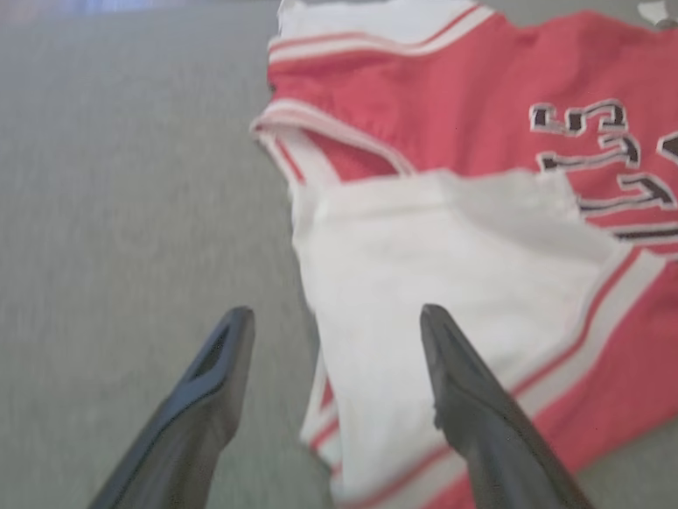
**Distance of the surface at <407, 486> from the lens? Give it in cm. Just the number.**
11.4

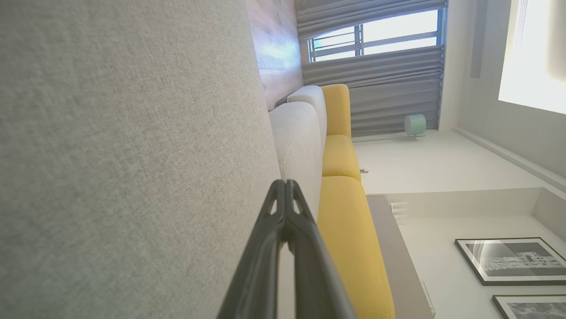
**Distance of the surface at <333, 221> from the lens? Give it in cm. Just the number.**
120.9

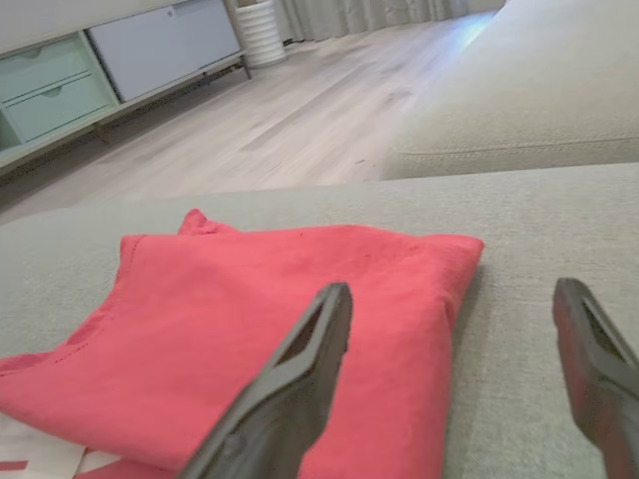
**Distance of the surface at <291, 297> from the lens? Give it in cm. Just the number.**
21.7

